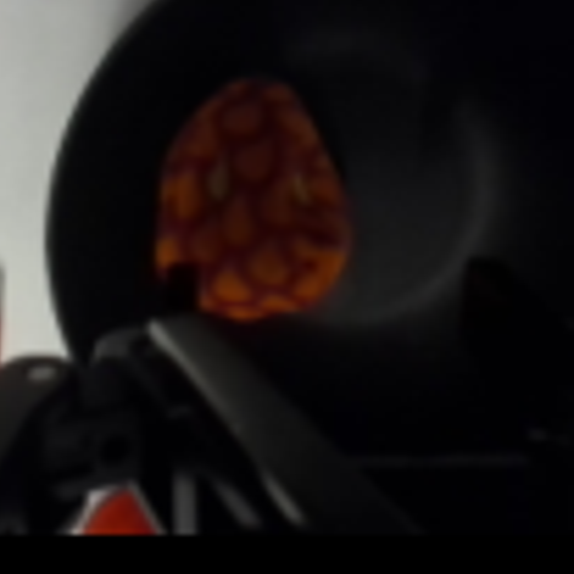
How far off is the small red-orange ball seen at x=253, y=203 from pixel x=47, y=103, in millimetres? 81 millimetres
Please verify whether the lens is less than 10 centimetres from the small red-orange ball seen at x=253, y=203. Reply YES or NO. NO
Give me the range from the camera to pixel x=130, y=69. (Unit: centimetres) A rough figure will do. 17 centimetres
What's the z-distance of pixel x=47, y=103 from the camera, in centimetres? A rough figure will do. 21 centimetres
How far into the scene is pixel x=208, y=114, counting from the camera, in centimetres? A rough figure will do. 20 centimetres
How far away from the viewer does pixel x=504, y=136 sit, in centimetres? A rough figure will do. 23 centimetres
